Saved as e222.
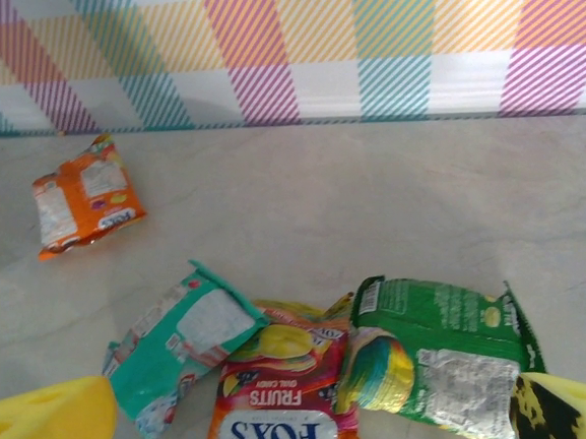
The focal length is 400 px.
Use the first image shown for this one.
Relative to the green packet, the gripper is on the left.
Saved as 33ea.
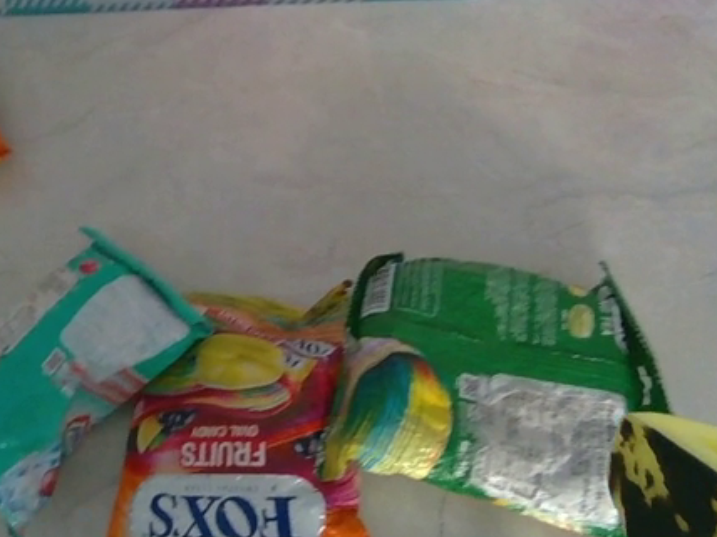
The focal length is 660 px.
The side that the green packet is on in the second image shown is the right.
